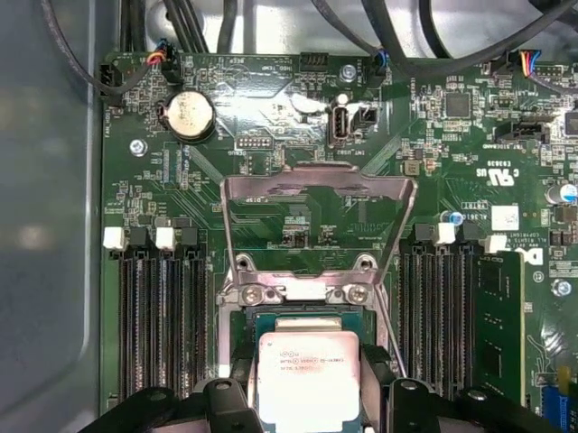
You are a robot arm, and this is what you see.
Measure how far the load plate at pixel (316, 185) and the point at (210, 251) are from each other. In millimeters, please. approx 56 millimeters
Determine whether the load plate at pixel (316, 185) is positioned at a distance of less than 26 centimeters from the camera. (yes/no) yes
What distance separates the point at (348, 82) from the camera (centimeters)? 16.5 centimeters.
